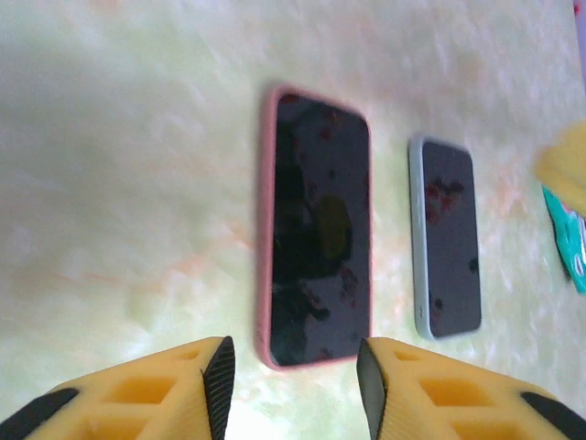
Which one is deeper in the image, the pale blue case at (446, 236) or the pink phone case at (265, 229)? I think the pale blue case.
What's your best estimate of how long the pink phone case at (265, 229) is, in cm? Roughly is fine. Best guess, 15 centimeters.
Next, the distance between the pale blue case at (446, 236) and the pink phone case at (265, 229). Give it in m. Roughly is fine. That's roughly 0.15 meters.
